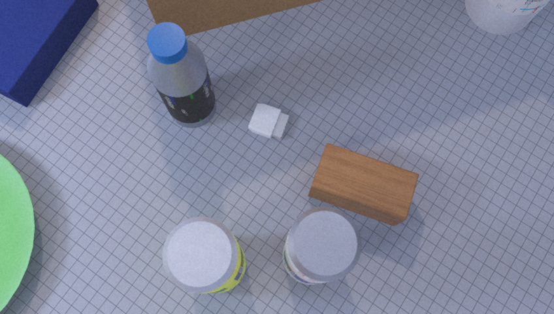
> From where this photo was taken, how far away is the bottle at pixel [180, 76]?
39.8 cm
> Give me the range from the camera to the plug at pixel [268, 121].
49.3 cm
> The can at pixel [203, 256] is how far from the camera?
33.5 cm
